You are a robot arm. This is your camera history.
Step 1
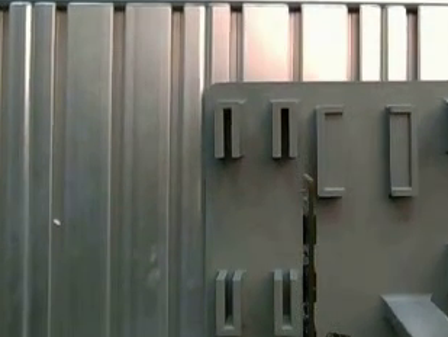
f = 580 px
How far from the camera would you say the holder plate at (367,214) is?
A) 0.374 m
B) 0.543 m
A
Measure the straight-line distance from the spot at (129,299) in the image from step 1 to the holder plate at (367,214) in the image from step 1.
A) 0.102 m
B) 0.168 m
B
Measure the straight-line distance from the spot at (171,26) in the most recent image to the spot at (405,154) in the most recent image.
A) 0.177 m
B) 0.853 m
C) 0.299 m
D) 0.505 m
A
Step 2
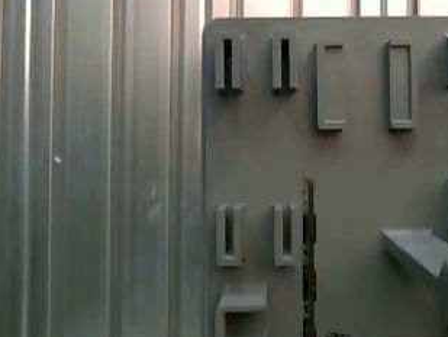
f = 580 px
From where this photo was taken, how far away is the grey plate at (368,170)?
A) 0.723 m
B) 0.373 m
B
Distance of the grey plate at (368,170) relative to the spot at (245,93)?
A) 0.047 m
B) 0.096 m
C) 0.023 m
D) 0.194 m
B
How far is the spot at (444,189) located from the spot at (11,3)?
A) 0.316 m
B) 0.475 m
A
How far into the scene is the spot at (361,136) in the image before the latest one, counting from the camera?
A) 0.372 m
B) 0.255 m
A
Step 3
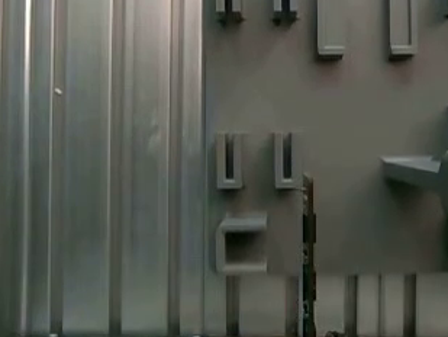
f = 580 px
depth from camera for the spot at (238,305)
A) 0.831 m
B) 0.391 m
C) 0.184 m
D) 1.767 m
B
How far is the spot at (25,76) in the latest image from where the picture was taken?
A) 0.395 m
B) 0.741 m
A
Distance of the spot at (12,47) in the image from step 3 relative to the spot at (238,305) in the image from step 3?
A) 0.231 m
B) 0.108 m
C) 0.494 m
A
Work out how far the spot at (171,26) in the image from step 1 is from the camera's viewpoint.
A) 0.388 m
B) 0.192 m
A
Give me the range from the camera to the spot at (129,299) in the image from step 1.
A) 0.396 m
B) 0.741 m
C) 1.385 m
A
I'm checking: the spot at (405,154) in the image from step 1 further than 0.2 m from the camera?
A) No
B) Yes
B
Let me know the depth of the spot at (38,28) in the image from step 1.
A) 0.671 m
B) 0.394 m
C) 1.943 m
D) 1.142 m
B
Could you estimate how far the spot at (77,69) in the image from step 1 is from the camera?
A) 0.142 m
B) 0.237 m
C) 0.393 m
C
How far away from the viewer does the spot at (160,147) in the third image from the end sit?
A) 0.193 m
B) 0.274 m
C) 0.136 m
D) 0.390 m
D
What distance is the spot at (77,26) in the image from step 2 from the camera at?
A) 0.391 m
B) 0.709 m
A
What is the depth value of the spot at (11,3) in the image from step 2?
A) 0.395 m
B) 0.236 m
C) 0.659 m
A
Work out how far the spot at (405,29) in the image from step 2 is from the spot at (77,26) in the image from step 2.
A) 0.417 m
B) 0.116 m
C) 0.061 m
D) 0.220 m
D
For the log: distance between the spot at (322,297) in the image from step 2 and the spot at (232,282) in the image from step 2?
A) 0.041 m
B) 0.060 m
B
